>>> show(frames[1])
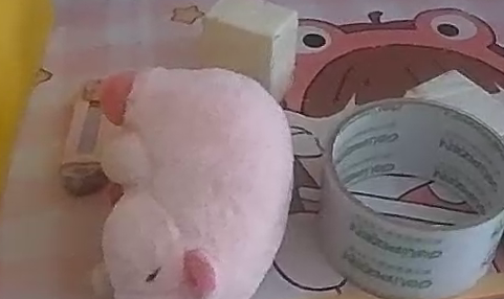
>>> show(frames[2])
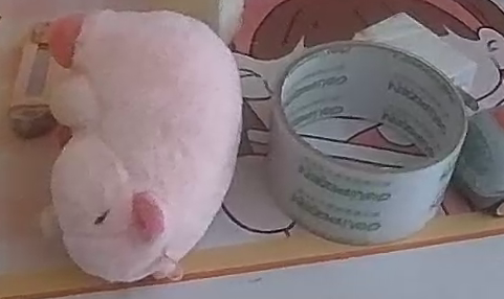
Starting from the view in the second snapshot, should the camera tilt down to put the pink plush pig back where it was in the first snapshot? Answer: no
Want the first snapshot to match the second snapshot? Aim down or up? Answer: down
